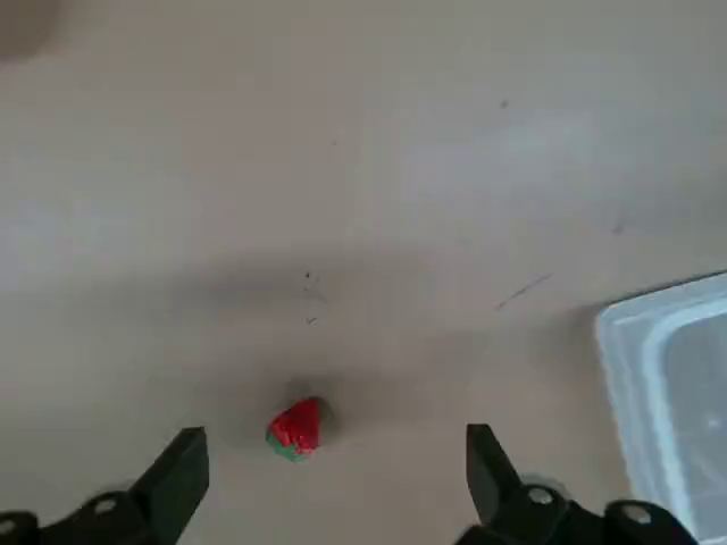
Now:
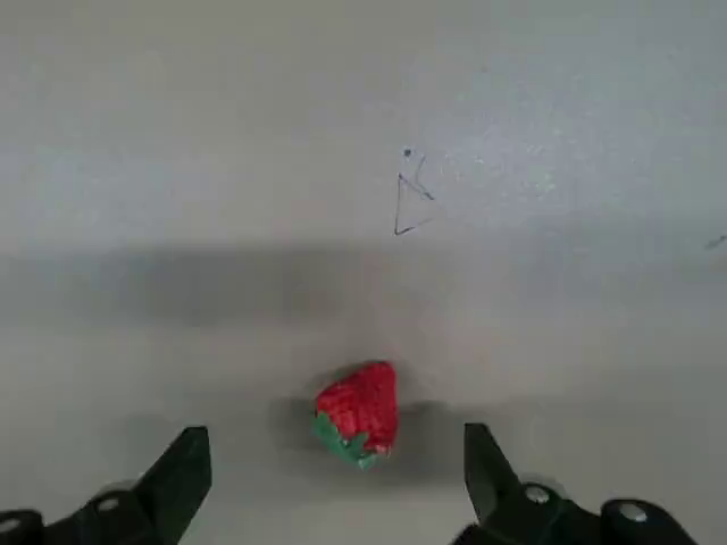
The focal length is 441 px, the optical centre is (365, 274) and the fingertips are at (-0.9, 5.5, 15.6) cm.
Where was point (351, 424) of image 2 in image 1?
[288, 438]
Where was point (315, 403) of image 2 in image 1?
[267, 427]
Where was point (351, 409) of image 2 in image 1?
[288, 430]
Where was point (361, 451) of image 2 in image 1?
[296, 454]
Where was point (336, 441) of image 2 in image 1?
[280, 448]
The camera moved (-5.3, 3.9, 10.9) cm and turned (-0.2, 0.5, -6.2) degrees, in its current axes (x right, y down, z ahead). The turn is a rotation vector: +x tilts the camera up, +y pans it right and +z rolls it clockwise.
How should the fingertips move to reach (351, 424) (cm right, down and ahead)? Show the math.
Same point in image 1: (288, 438)
Lens distortion: small
Without the rotation = (288, 438) rotated by (0.2, -0.5, 6.2) degrees = (267, 427)
Parallax in x = 267 - 351 = -84 px
Pixels from centre = 267 - 365 = -98 px
Depth = (focal length * move right - pixels from centre * move ahead) / parallax = (441 * (-5.3) - (-98) * 10.9) / (-84) = (-2337.3 - (-1068.2)) / (-84) = -1269.1 / (-84) = 15.1 cm
Right of the camera = (x - centre x) * depth / focal length = (351 - 365) * 15.1 / 441 = -0.5 cm
Down from the camera = (y - centre y) * depth / focal length = (424 - 274) * 15.1 / 441 = 5.1 cm
Offset = (right, down, depth) - fingertips = (-0.5, 5.1, 15.1) - (-0.9, 5.5, 15.6) = (0.4, -0.4, -0.5) cm
Would closing now pinch that exact spot? yes
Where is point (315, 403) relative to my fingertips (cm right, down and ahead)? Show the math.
Same point in image 1: (267, 427)
Lens distortion: small
Without the rotation = (267, 427) rotated by (0.2, -0.5, 6.2) degrees = (247, 414)
Parallax in x = 247 - 315 = -68 px
Pixels from centre = 247 - 365 = -118 px
Depth = (focal length * move right - pixels from centre * move ahead) / parallax = (441 * (-5.3) - (-118) * 10.9) / (-68) = (-2337.3 - (-1286.2)) / (-68) = -1051.1 / (-68) = 15.5 cm
Right of the camera = (x - centre x) * depth / focal length = (315 - 365) * 15.5 / 441 = -1.8 cm
Down from the camera = (y - centre y) * depth / focal length = (403 - 274) * 15.5 / 441 = 4.5 cm
Offset = (right, down, depth) - fingertips = (-1.8, 4.5, 15.5) - (-0.9, 5.5, 15.6) = (-0.9, -1.0, -0.1) cm
Would closing now pinch that exact spot? yes
